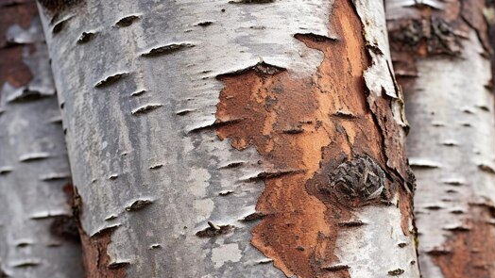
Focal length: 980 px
What's the z-distance of the bark knot located at <359, 182> from the camera?
Options: 110.2 centimeters | 55.2 centimeters
55.2 centimeters
Quick one: depth of point <309, 137>?
Options: 84.3 centimeters | 36.1 centimeters | 55.2 centimeters
55.2 centimeters
Point <250, 31> is how far from the camera?
Options: 176.9 centimeters | 98.7 centimeters | 55.1 centimeters
55.1 centimeters
Would point <210, 70> be more than 100 centimeters from the camera in this shot?
Options: No | Yes
No
From the camera, how far is point <217, 225>?
Options: 54.2 centimeters | 90.3 centimeters
54.2 centimeters
